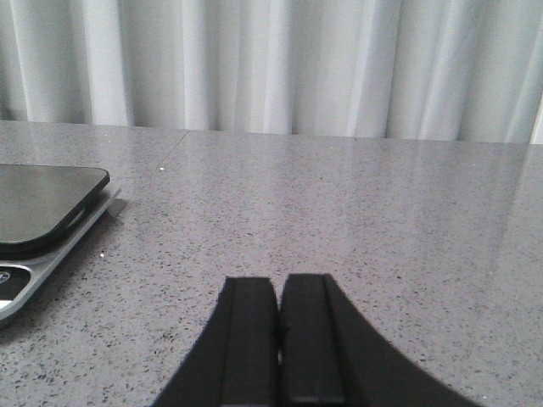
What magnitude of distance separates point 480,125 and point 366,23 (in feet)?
0.850

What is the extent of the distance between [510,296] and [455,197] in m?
0.181

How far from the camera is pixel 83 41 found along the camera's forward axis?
0.659m

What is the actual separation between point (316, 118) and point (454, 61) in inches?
8.82

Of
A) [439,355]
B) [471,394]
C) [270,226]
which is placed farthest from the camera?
[270,226]

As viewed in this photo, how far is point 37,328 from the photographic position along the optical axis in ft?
0.796

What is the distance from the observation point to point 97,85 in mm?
671

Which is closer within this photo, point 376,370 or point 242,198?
point 376,370

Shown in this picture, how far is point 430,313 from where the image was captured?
0.885ft

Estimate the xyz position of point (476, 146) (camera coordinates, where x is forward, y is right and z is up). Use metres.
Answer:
(0.666, 0.328, 0.075)

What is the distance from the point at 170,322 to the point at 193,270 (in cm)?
5.7

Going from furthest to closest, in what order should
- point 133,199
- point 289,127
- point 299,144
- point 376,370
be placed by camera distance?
point 289,127 → point 299,144 → point 133,199 → point 376,370

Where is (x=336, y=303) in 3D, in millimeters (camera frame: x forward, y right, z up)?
(90, 15, -23)

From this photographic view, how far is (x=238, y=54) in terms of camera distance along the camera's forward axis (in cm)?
66.0

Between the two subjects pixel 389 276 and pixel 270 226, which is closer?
pixel 389 276

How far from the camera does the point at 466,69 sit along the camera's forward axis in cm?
65.5

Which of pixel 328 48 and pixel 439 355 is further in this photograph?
pixel 328 48

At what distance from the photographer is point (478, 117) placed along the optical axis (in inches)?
27.34

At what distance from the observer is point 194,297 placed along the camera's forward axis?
0.275 m

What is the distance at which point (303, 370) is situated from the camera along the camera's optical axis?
7.3cm

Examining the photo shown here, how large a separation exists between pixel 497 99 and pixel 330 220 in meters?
0.458

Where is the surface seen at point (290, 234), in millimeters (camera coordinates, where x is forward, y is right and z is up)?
(361, 19, -35)

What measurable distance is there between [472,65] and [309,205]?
418 millimetres
